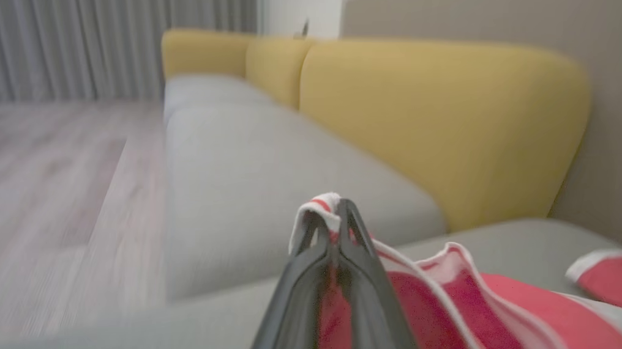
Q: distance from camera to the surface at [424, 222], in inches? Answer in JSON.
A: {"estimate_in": 23.6}
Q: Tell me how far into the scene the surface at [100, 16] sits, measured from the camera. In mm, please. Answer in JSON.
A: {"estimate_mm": 2772}
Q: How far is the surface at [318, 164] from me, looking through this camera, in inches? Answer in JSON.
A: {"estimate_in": 29.2}
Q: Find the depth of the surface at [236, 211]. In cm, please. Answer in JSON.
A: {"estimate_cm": 53.2}
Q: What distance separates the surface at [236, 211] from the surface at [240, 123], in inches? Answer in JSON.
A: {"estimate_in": 22.2}
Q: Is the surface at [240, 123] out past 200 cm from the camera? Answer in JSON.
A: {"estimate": false}
